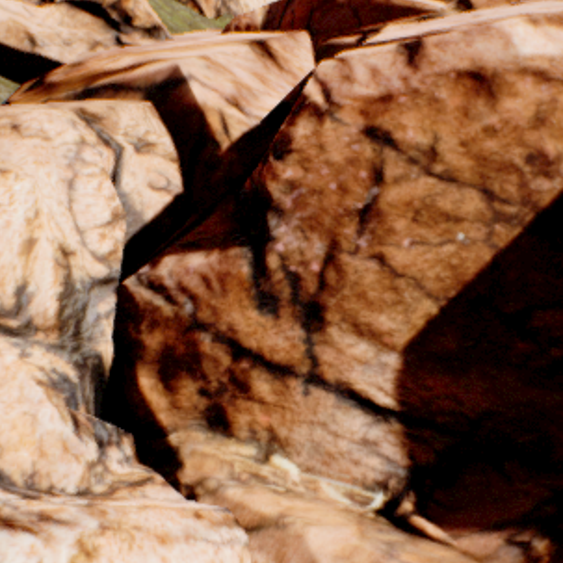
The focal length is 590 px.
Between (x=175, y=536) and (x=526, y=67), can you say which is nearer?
(x=175, y=536)

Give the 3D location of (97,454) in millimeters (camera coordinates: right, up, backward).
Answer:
(-1891, -1790, -5970)

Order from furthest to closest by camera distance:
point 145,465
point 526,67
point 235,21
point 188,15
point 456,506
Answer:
point 188,15, point 235,21, point 526,67, point 145,465, point 456,506

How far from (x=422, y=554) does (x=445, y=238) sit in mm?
3434

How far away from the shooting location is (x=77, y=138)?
8.30 metres

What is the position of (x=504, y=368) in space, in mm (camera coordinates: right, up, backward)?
(2472, -989, -6560)

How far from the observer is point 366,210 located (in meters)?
6.83

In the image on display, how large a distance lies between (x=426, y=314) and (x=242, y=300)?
2105mm

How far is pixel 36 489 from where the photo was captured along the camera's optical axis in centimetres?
523

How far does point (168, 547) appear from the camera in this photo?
4.72 metres

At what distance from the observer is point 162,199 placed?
30.7 ft

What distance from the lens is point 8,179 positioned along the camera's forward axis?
7.07m

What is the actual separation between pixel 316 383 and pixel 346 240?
1.65 metres

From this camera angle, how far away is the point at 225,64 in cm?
1117

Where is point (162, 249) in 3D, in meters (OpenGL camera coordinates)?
(-1.67, 0.41, -8.39)

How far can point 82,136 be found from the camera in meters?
8.48

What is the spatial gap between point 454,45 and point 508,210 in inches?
82.5

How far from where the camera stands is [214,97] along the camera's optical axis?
33.5ft

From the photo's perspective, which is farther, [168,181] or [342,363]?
[168,181]

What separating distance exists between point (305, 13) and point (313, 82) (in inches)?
309

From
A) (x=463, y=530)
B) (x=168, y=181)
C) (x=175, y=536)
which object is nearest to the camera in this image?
(x=175, y=536)

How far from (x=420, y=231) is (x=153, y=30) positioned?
10.4 metres

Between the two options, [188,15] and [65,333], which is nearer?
[65,333]
